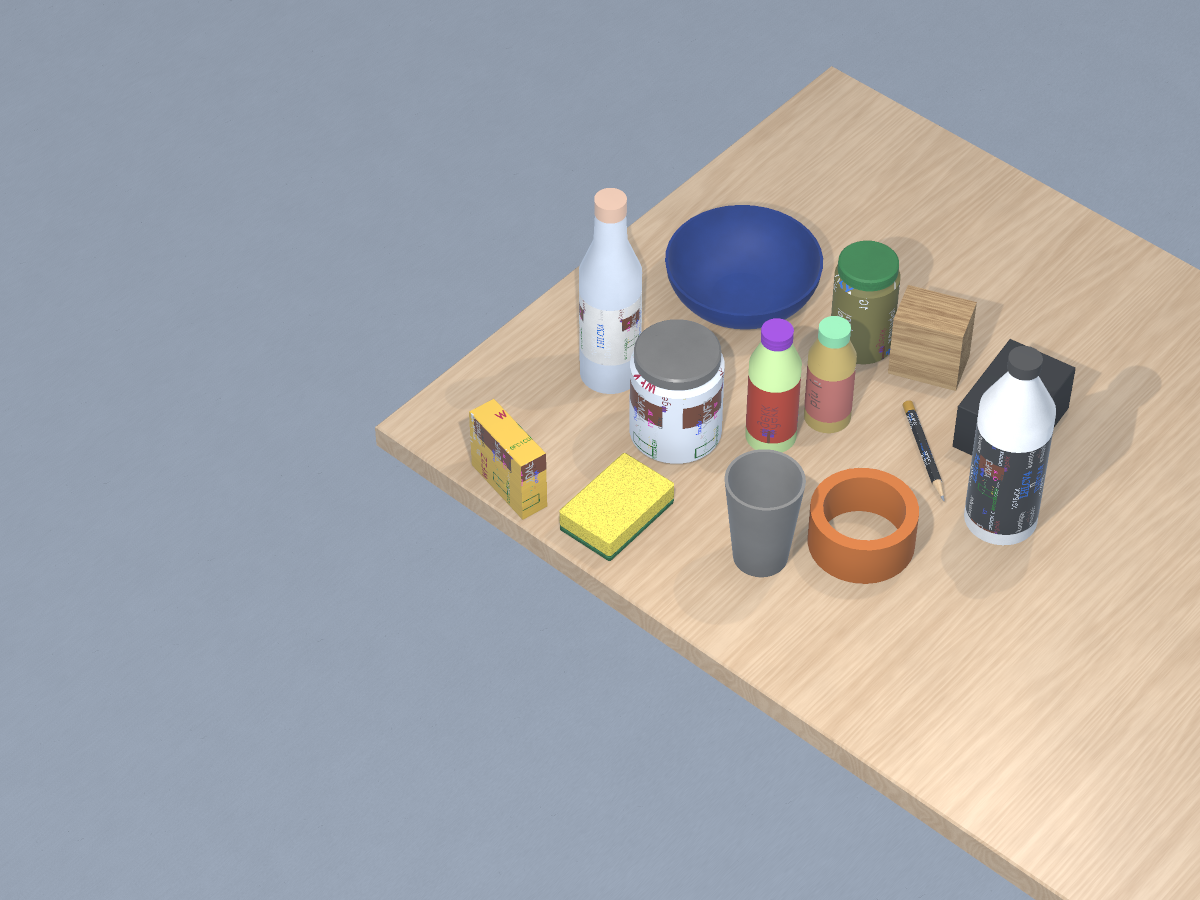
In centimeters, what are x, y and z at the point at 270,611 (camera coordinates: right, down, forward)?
(-41.4, 20.3, 360.4)

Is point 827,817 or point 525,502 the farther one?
point 827,817

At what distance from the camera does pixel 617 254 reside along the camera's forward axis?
105.11 inches

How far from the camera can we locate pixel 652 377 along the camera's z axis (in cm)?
265.0

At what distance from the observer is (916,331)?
2.75 m

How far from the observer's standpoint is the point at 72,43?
4.33 m

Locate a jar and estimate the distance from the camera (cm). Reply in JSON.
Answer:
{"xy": [676, 391], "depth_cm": 265.4}

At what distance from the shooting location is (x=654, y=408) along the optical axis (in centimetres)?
267.3

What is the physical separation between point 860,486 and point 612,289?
295 millimetres

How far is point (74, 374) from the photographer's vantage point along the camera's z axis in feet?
12.72

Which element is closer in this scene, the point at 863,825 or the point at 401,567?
the point at 863,825

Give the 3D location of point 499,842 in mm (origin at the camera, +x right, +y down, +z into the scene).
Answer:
(-118, 461, 3373)

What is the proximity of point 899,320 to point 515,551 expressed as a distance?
103.1cm

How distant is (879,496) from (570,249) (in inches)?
56.58

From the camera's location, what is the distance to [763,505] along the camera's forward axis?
2641 millimetres

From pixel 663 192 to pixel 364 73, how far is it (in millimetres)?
513

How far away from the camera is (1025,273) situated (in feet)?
9.52

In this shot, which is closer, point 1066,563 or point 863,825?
point 1066,563
